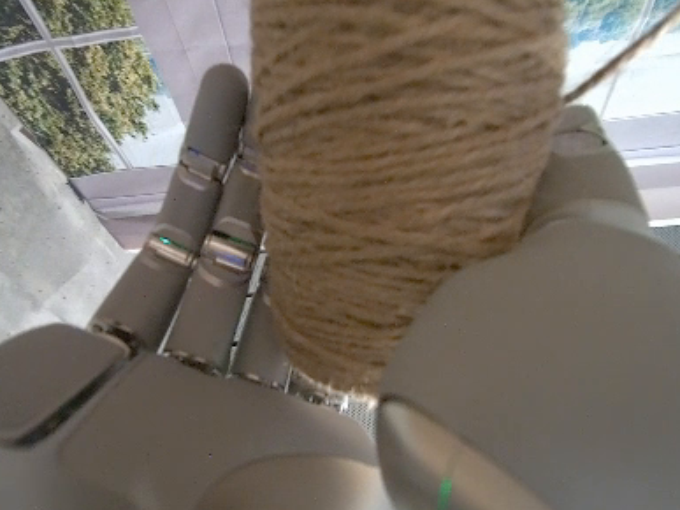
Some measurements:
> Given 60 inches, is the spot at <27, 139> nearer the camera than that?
Yep
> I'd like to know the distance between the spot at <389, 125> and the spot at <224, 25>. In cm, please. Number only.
51
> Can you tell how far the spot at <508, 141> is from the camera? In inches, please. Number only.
3
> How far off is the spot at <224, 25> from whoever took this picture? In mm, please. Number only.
494
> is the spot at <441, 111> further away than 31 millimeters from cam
Yep
